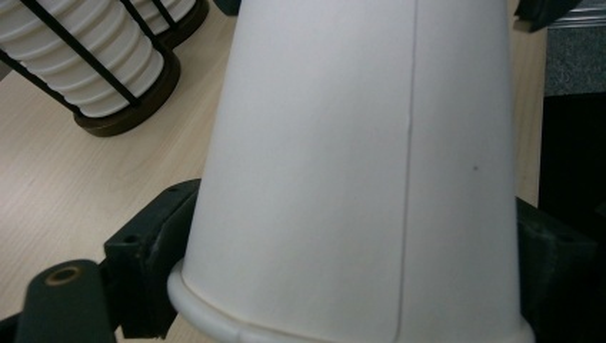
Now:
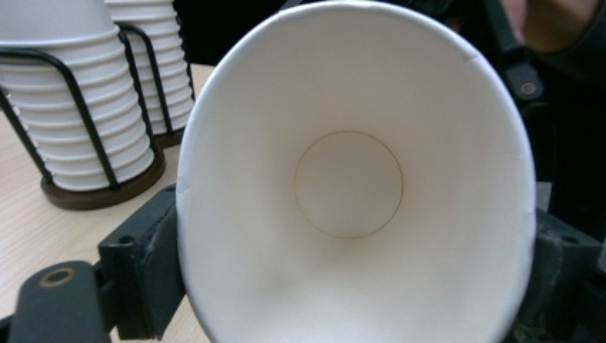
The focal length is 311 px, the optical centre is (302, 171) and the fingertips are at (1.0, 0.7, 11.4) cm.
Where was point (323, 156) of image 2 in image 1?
out of view
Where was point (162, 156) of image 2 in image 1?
[173, 56]
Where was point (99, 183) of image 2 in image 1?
[119, 103]
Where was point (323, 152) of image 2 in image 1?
out of view
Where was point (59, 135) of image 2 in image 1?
[52, 62]
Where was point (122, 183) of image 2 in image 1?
[140, 97]
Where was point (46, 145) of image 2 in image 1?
[49, 77]
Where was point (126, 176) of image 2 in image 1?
[141, 88]
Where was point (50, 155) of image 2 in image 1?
[60, 86]
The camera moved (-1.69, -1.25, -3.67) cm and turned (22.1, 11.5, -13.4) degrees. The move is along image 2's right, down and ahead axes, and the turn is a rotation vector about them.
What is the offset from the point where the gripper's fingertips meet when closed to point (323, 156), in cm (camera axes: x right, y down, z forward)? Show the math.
Same point in image 1: out of view, so can't triangulate
Depth by eye ≈ 12.6 cm
Right of the camera = (x − centre x) × depth ÷ focal length = (323 − 302) × 12.6 ÷ 311 = 0.9 cm
Down from the camera = (y − centre y) × depth ÷ focal length = (156 − 171) × 12.6 ÷ 311 = -0.6 cm
Offset = (right, down, depth) − fingertips = (0.9, -0.6, 12.6) − (1.0, 0.7, 11.4) = (-0.1, -1.3, 1.2) cm
Between the fingers? no
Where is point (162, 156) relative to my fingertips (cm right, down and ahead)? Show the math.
Same point in image 1: (173, 56)
Lens distortion: small
With the camera's turn undone = (173, 56) rotated by (-22.1, -11.5, 13.4) degrees = (125, 141)
Disparity in x = 125 − 162 = -37 px
Pixels from centre = 125 − 302 = -177 px
Depth = (focal length × move right − pixels from centre × move ahead) ÷ disparity = (311 × (-1.69) − (-177) × (-3.67)) ÷ (-37) = (-525.59 − 649.59) ÷ (-37) = -1175.18 ÷ (-37) = 31.8 cm
Right of the camera ≈ -14.5 cm
Down from the camera ≈ -1.6 cm
Offset = (right, down, depth) − fingertips = (-14.5, -1.6, 31.8) − (1.0, 0.7, 11.4) = (-15.5, -2.3, 20.4) cm
Between the fingers? no
